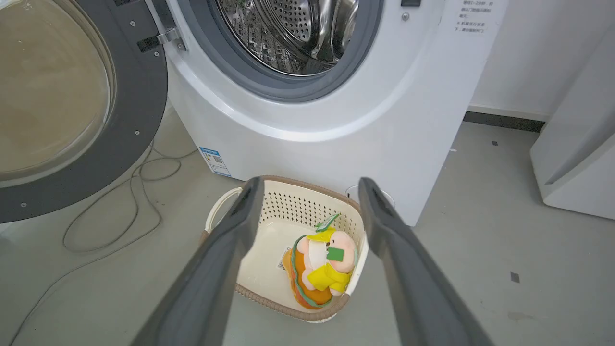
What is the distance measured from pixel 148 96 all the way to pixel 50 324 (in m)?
0.584

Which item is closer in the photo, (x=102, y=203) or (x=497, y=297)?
(x=497, y=297)

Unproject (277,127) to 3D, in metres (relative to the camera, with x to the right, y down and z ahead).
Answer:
(-0.060, -0.093, 0.511)

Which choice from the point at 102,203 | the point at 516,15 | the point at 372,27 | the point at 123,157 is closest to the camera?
the point at 372,27

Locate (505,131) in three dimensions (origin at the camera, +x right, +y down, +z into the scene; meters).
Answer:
(0.676, -0.131, 0.783)

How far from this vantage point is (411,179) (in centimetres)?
45.0

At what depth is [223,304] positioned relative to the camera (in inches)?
2.57

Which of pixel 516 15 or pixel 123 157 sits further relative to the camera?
pixel 516 15

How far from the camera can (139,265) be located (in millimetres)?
597

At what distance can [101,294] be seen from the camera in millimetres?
551

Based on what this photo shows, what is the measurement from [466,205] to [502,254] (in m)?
0.138

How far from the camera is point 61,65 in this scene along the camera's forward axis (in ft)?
1.134

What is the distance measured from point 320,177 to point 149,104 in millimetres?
377

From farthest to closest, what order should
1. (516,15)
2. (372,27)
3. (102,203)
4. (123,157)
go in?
(102,203), (516,15), (123,157), (372,27)

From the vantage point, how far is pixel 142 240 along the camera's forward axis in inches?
25.68

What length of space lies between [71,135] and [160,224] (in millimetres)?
366

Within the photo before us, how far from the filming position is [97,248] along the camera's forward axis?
0.647 meters

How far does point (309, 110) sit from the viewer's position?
449 millimetres

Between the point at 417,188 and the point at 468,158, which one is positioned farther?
the point at 468,158

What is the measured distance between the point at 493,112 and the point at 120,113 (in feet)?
3.371

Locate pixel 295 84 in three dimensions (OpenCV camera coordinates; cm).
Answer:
(-1.8, -16.0, 44.0)

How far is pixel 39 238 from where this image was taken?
699 mm

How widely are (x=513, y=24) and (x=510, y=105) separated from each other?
24.9 cm
